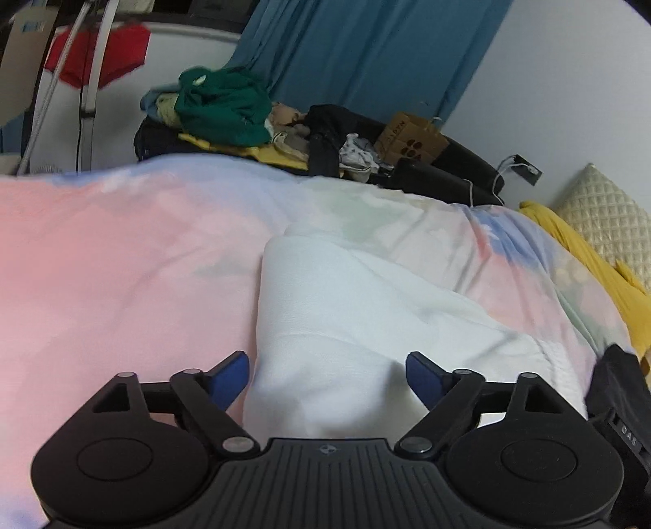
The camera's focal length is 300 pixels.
Which is the more faraway one, the pastel bedspread located at (122, 265) or the spot at (366, 79)? Reply in plain English.
Answer: That's the spot at (366, 79).
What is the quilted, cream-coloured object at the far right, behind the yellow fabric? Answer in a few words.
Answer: A quilted pillow or cushion
What depth would a depth sensor at the camera report for the spot at (524, 105)? Roughly is fine. Reply in plain English.
Answer: Around 119cm.
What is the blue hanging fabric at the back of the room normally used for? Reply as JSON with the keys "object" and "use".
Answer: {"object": "curtain", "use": "covering a window to block light and give privacy"}
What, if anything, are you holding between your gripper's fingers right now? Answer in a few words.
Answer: Nothing, the gripper is empty
What depth would a depth sensor at the camera report for the spot at (545, 183)? Roughly is fine. Reply in plain English.
Answer: It's roughly 119cm from the lens.
At what distance from the camera does the spot at (222, 149) appear? Roughly is fine. Reply in plain English.
Answer: It's about 92cm away.
